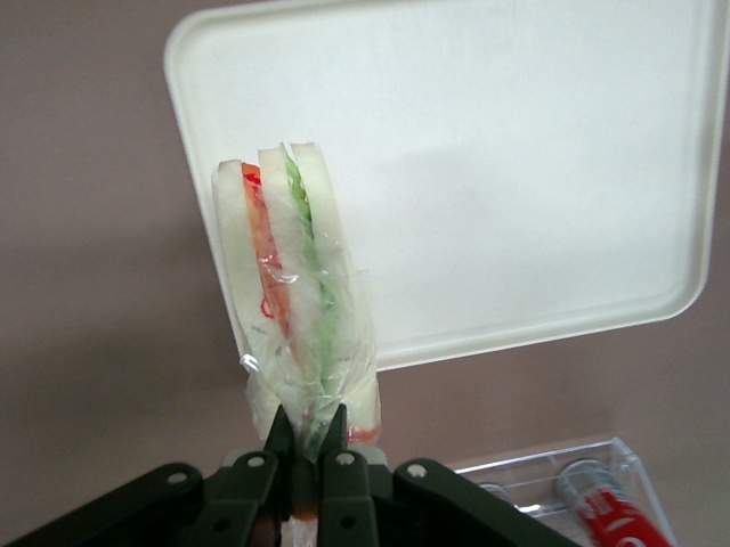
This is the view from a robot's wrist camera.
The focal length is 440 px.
**Question:** Taking the sandwich at (298,286) as the reference, how far behind it is the spot at (92,213) in depth (metres)?
**Answer:** approx. 0.167m

**Question:** Taking the spot at (293,478) as the reference, how far behind it is the spot at (445,300) in depth (metres)?
**Answer:** approx. 0.227m

**Question:** How far is the cream tray at (514,172) from where the picture was taken (metres)?
**Answer:** approx. 0.331m

**Question:** Between the spot at (489,174) and the cream tray at (514,172), how far is it (metres)?
**Answer:** approx. 0.019m

**Question:** distance from camera to the spot at (379,326) (metres)?
**Answer:** approx. 0.356m

**Question:** Depth of the spot at (668,78) from the viewer (metres)?
**Answer:** approx. 0.321m

**Question:** What depth does the camera see the spot at (710,233) at (metres)?
**Answer:** approx. 0.360m

